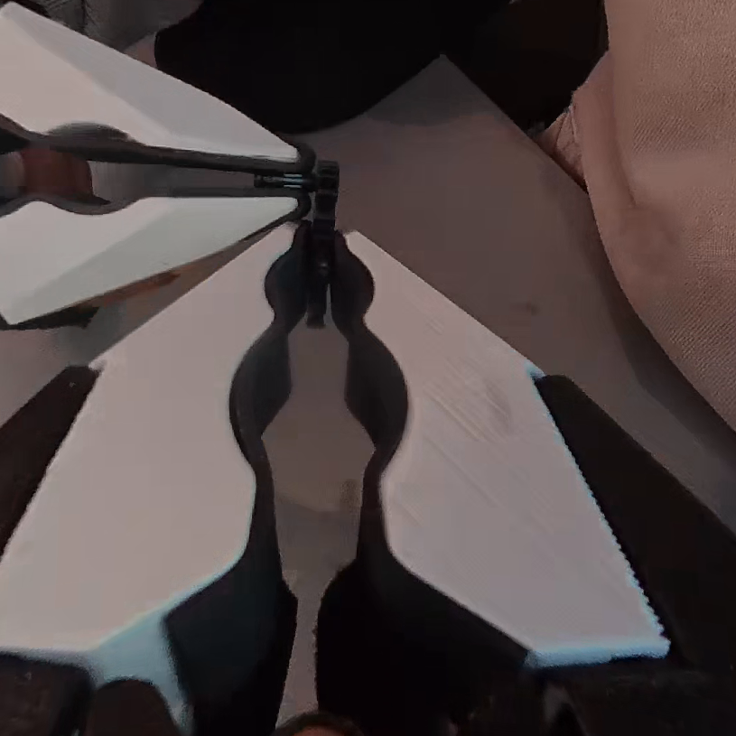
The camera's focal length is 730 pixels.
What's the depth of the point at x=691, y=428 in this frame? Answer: ~0.221 m.
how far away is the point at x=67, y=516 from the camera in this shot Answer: ~0.076 m.
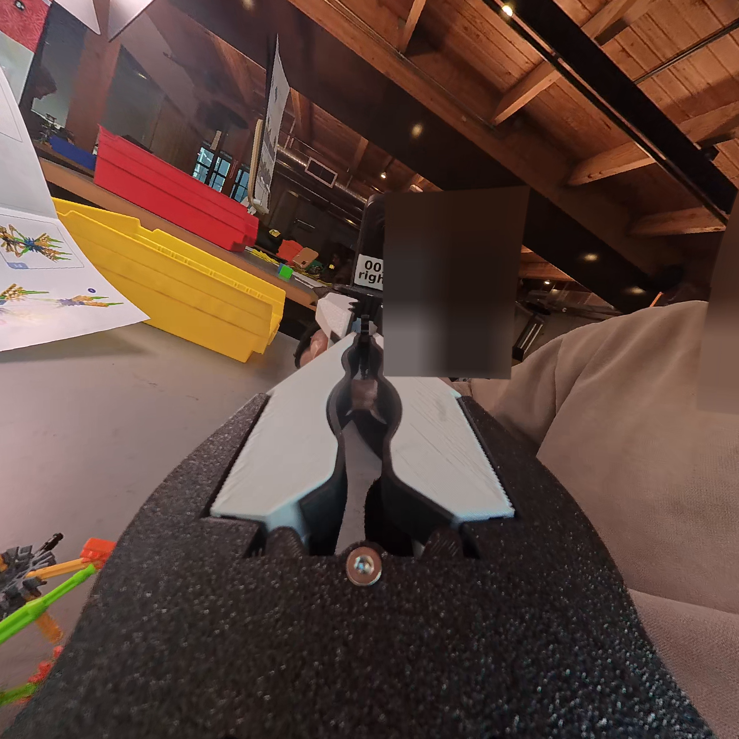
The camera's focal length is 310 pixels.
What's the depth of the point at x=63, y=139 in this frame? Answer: ~2.295 m.
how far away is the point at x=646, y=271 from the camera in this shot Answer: ~4.381 m.
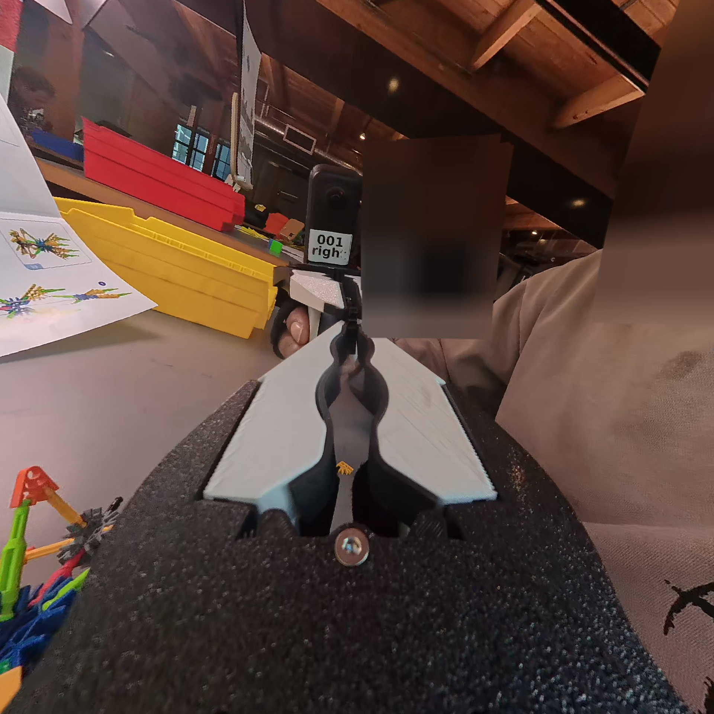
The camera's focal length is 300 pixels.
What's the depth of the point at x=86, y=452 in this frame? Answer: ~0.202 m.
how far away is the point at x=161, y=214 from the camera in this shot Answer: ~0.635 m.
